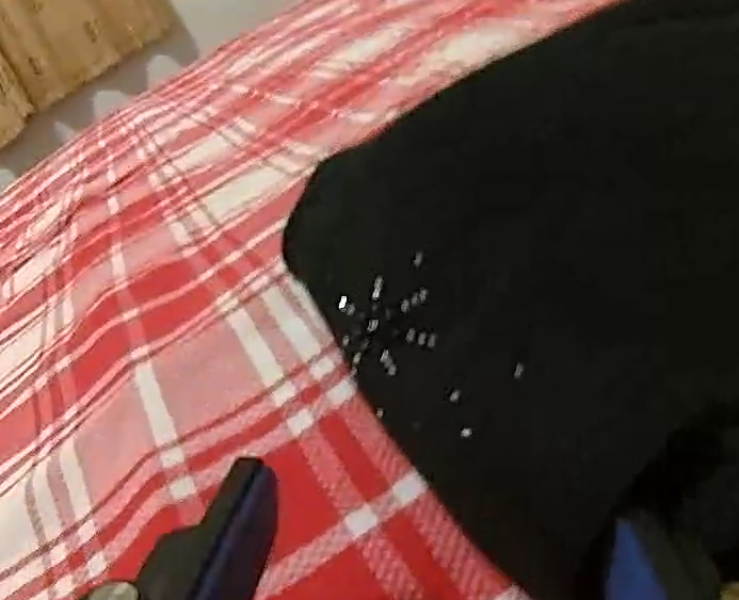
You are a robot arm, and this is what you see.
Identify the one closer to the camera: the spot at pixel (437, 454) or the spot at pixel (83, 277). -> the spot at pixel (437, 454)
Distance of the spot at pixel (83, 277) relative to the red plaid bedspread at (73, 386)? -> ~5.3 inches
Hey, which is nearer the camera, the spot at pixel (303, 483) or the red plaid bedspread at (73, 386)? -> the spot at pixel (303, 483)
Which object, the spot at pixel (188, 336) or the spot at pixel (507, 323), has more distance to the camera? -> the spot at pixel (188, 336)
When you look at this picture and think about how far things are from the camera, which would you say is nearer, the spot at pixel (458, 465) or the spot at pixel (117, 467)? -> the spot at pixel (458, 465)
Please estimate how far the spot at pixel (303, 483) lies from the spot at pixel (188, 336). -> ~3.8 inches
Measure the straight-line distance from the spot at pixel (458, 465) to the spot at pixel (437, 454). -> ~0.3 inches
